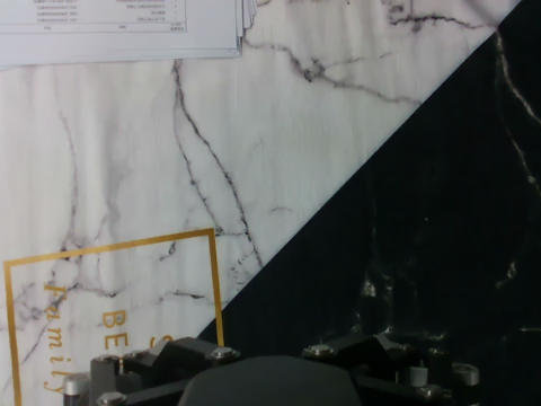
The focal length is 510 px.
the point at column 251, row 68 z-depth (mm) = 421
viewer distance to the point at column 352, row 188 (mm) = 422
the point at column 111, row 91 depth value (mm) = 423
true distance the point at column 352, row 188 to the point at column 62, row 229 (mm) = 241
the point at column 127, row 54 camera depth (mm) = 422
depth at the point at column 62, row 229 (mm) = 424
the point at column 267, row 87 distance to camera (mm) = 421
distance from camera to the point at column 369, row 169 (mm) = 422
